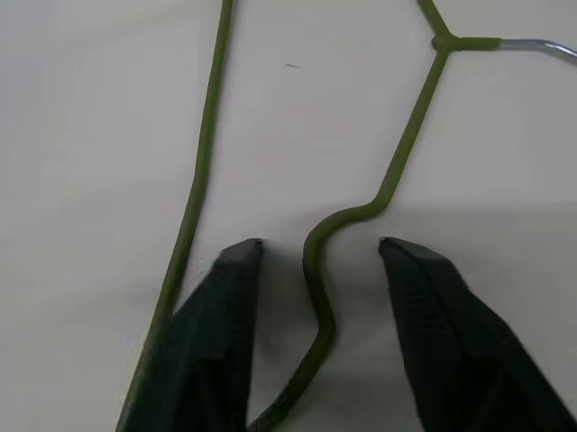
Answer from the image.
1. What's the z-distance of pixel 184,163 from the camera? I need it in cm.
Looks like 11.3 centimetres.
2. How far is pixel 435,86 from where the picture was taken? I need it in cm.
11.7 centimetres from the camera.
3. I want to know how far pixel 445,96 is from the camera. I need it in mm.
About 116 millimetres.
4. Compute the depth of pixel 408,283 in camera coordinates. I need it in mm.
I'd say 80 millimetres.
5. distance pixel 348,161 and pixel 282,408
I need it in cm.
Best guess: 7.2 centimetres.
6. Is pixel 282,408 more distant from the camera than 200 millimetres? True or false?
false
